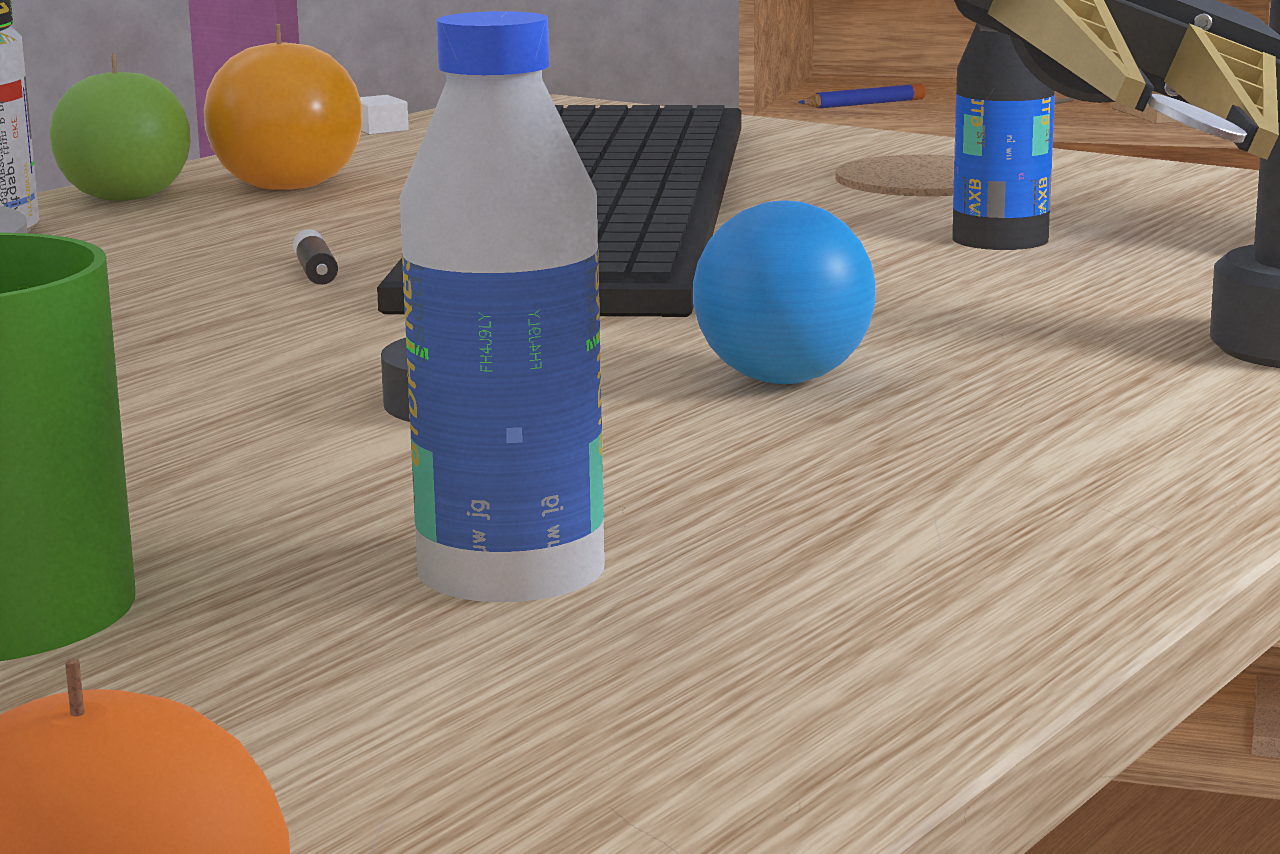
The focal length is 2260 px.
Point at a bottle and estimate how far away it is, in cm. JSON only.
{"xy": [1001, 148], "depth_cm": 101.7}
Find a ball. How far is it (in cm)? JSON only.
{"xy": [784, 292], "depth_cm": 79.2}
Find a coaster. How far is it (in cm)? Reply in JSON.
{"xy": [900, 175], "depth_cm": 117.9}
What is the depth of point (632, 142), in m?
1.210
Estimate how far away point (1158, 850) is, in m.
2.130
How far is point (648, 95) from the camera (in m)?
3.936
